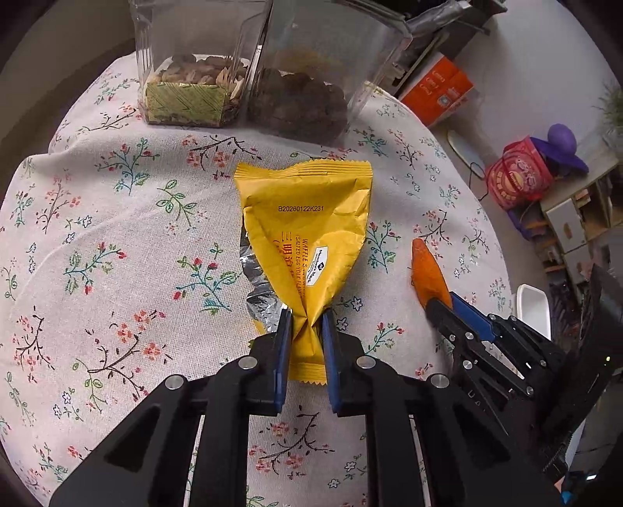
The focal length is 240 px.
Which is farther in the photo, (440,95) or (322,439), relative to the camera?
(440,95)

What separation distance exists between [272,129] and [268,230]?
10.5 centimetres

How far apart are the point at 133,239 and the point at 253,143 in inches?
4.04

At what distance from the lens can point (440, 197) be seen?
237mm

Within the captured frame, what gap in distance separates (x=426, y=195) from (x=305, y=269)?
177mm

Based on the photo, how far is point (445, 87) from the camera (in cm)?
62.9

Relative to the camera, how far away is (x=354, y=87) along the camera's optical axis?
157mm

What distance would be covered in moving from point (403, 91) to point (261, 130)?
92.8 cm

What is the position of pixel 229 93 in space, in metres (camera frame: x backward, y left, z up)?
(-0.150, 0.061, 0.130)

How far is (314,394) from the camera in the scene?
132 mm

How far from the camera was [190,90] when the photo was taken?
0.421 feet

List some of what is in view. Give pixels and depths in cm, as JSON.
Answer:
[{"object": "floral tablecloth", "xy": [117, 234], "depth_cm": 11.9}]

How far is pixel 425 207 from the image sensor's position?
0.198 meters

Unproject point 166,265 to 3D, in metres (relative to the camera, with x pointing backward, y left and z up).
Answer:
(-0.126, 0.084, -0.004)

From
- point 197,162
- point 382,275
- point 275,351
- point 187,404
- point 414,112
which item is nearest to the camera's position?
point 187,404

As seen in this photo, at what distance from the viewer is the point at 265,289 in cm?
12.5

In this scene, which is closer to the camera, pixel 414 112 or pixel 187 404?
pixel 187 404

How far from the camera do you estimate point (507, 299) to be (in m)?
0.234
